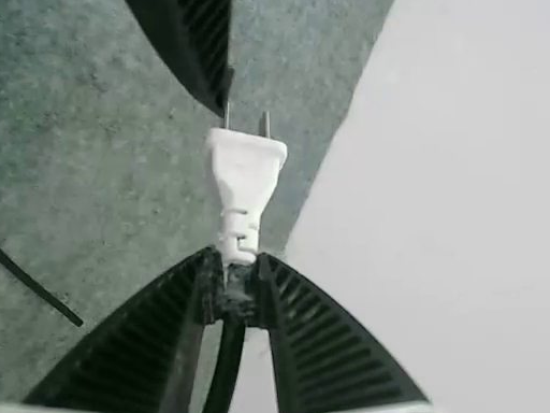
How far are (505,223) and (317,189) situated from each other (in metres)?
0.20

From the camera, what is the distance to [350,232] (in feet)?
1.71

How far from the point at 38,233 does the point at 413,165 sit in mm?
358

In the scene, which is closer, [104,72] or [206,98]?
[206,98]

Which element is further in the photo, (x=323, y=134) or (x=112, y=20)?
(x=323, y=134)

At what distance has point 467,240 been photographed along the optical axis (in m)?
0.46

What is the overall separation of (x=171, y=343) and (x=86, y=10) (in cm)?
27.9

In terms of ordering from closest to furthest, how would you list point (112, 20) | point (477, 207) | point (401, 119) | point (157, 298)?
point (157, 298) < point (112, 20) < point (477, 207) < point (401, 119)

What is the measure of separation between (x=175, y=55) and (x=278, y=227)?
1.436 feet

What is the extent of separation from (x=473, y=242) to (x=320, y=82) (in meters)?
0.22

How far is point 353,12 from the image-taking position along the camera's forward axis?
520 mm

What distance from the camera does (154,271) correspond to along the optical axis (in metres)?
0.42

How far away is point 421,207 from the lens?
49.1 cm

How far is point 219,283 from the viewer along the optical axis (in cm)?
12.2

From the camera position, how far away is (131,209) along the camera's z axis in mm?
381

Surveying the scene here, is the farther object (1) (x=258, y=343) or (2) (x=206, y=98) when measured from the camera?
(1) (x=258, y=343)

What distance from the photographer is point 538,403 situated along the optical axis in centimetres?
39.9

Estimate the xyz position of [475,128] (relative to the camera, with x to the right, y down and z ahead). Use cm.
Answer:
(20.1, -7.8, 48.6)

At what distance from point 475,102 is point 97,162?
370 millimetres

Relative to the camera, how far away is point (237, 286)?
123mm

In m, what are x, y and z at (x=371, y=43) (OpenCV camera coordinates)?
(0.113, -0.191, 0.562)

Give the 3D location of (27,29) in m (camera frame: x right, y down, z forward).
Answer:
(-0.147, -0.105, 0.286)

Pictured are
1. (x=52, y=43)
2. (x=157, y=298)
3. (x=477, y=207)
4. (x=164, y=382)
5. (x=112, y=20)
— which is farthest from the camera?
(x=477, y=207)
